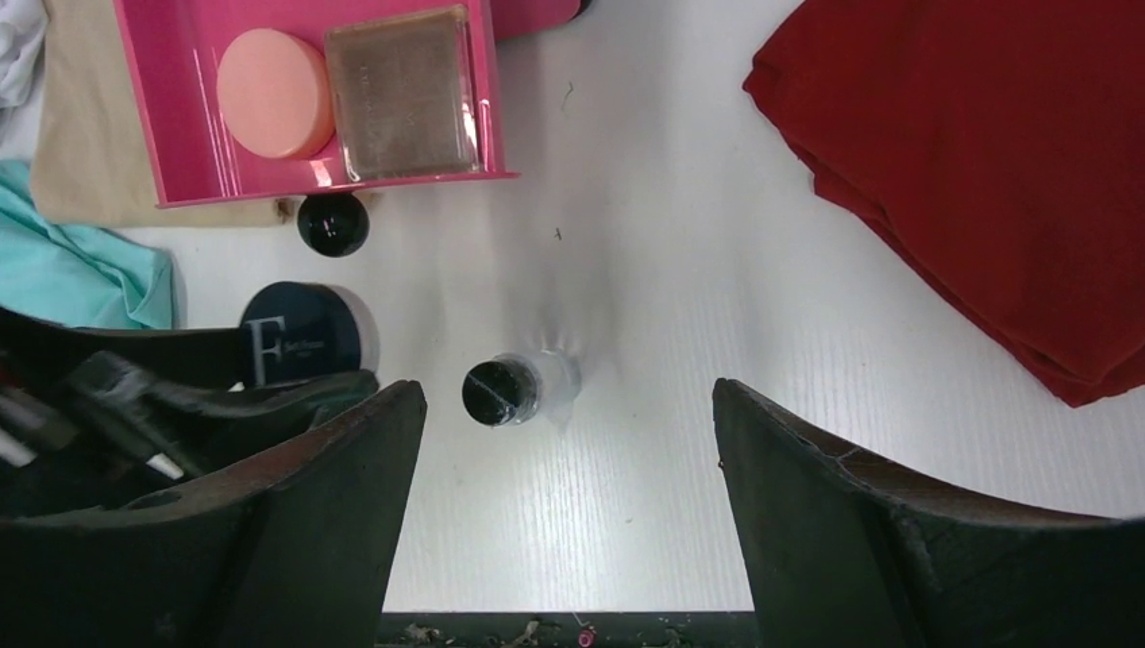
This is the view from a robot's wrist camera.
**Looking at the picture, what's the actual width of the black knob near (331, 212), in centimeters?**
I'd put it at 3.0 cm.

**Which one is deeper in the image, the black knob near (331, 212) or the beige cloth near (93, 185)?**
The beige cloth lies farther out.

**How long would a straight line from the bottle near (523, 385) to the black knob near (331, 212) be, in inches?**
Around 4.4 in.

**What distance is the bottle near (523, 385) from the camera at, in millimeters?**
Roughly 265 mm from the viewpoint.

